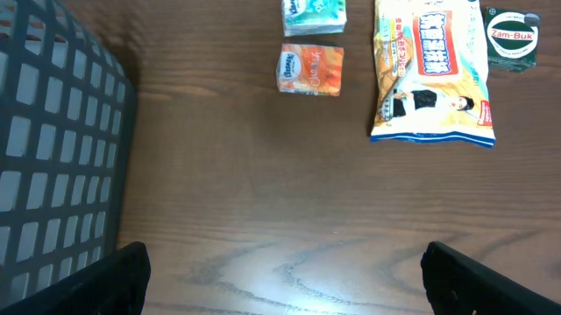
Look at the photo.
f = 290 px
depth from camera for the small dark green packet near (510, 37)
12.6 inches
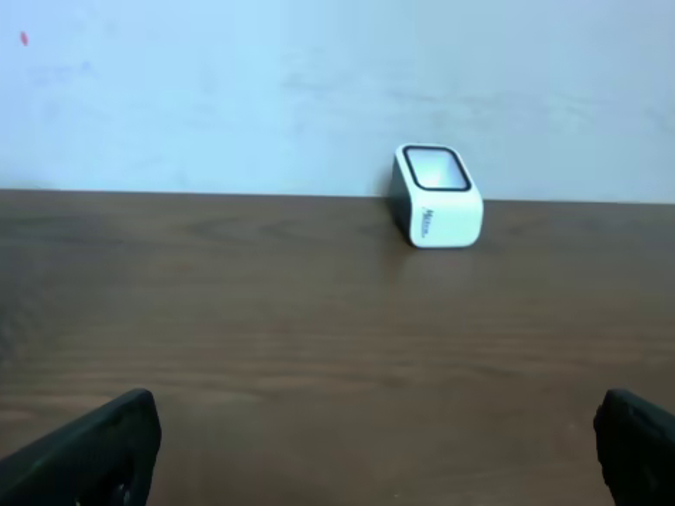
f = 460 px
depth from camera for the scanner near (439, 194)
19.9 inches
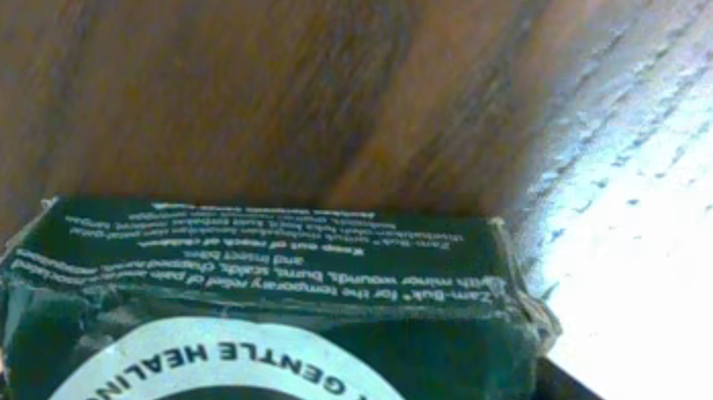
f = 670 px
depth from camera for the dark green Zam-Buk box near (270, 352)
2.8 inches
